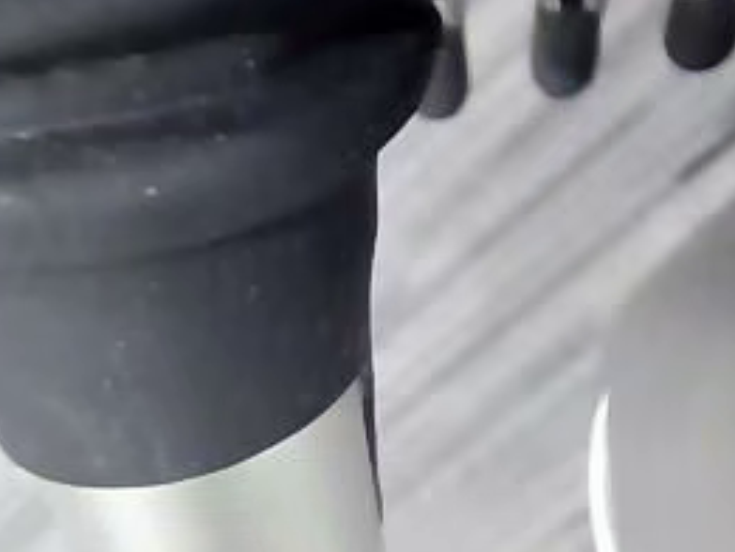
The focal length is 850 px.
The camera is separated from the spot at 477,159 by 0.60 meters.
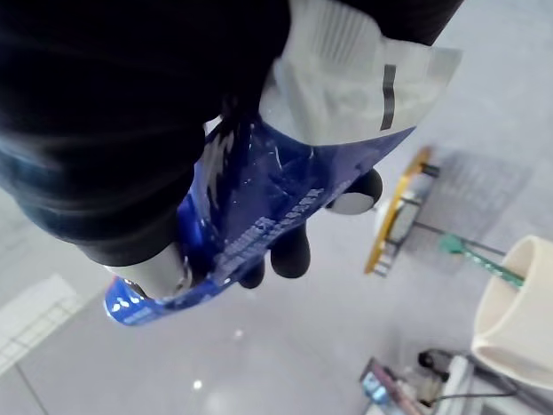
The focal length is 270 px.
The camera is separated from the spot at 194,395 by 1.10 meters.
